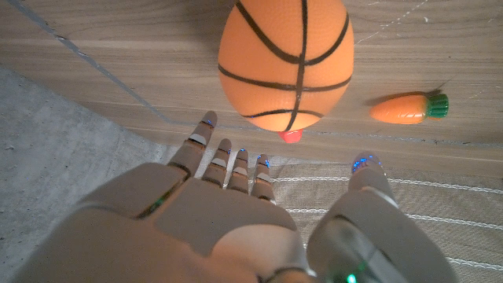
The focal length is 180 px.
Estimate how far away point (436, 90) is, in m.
0.251
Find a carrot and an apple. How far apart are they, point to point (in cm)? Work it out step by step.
Carrot: at (409, 109), depth ≈ 26.8 cm
Apple: at (292, 137), depth ≈ 33.7 cm
Difference across the image ≈ 16.6 cm
Depth difference = 33.7 - 26.8 = 6.9 cm
Total distance = sqrt(difference across the image^2 + depth difference^2) = sqrt(16.6^2 + 6.9^2) = 18.0 cm
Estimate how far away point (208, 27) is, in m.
0.203
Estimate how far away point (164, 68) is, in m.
0.282
